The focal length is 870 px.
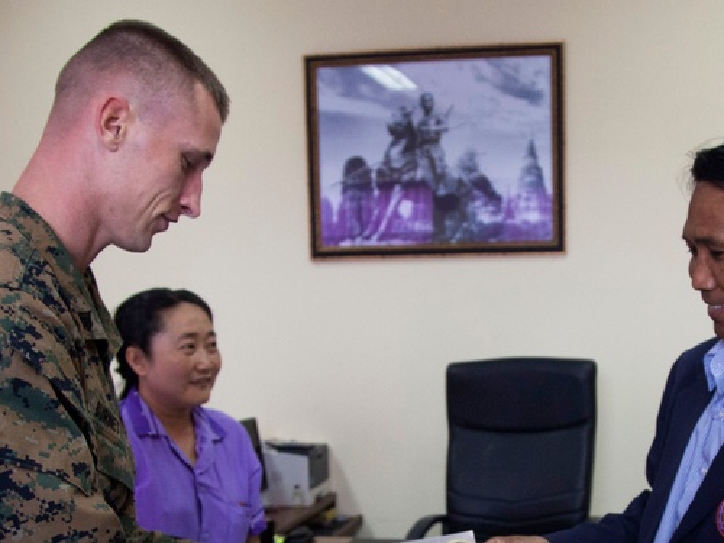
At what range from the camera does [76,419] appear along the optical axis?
3.59ft

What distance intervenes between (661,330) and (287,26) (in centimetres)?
200

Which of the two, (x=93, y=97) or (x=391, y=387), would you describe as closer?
(x=93, y=97)

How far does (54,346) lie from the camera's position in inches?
42.2

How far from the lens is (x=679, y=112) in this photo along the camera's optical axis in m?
3.40

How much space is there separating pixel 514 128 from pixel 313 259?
3.32ft

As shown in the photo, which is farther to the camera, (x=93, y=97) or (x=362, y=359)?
(x=362, y=359)

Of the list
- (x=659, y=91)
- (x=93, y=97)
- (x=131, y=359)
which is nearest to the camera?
(x=93, y=97)

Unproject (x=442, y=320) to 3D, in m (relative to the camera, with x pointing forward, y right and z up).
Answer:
(3.63, 0.34, -0.21)

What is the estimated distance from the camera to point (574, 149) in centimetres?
349

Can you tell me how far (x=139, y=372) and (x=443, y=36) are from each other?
75.7 inches

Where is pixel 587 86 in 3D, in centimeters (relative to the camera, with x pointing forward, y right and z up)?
(346, 90, 74)

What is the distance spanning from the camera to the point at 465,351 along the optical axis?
11.9ft

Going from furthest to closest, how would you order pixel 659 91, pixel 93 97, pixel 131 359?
pixel 659 91, pixel 131 359, pixel 93 97

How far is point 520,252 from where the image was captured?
11.7ft

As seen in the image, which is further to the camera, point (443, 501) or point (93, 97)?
point (443, 501)

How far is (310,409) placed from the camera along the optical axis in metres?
3.75

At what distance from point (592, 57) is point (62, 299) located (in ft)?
9.12

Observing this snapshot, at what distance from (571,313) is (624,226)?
1.34 ft

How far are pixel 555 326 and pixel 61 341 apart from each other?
2694mm

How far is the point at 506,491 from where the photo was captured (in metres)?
3.24

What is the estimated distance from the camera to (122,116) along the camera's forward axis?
1219mm

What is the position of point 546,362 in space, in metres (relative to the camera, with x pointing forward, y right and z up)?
(3.25, 0.70, -0.34)
